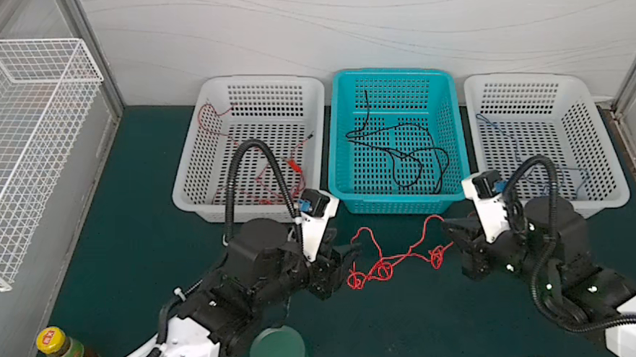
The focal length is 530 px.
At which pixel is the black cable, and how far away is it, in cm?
(442, 161), 110.7 cm
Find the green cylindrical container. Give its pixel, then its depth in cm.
(278, 347), 76.9 cm
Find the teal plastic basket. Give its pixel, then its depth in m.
(395, 143), 1.175 m
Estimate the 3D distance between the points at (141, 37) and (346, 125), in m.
0.476
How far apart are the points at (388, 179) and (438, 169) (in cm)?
11.0
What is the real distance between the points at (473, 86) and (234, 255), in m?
0.727
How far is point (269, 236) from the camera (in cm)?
63.3
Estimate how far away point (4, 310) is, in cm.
87.9
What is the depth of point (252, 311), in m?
0.633
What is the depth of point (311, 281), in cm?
72.1
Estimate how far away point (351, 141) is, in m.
1.167
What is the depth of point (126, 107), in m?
1.269
